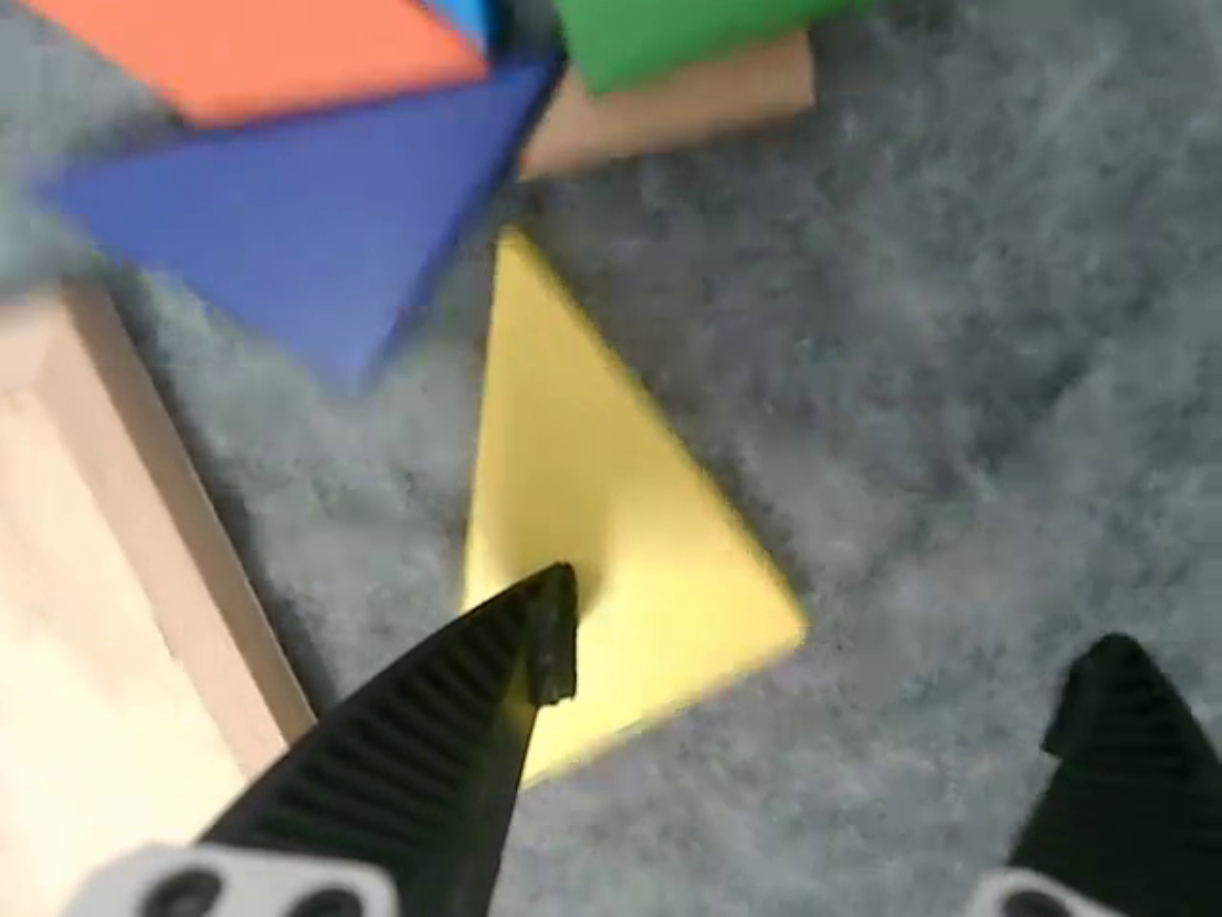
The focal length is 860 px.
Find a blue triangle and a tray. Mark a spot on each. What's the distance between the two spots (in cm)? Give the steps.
Blue triangle: at (323, 209), depth ≈ 10.1 cm
Tray: at (165, 480), depth ≈ 11.7 cm
Gap in the image plane ≈ 4.2 cm
Depth gap = 11.7 - 10.1 = 1.6 cm
Distance = √(gap in the image plane² + depth gap²) = √(4.2² + 1.6²) = 4.5 cm
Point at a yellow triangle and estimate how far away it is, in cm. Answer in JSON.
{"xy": [611, 480], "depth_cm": 11.5}
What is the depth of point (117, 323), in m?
0.115
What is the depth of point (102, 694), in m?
0.139
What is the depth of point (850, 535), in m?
0.124
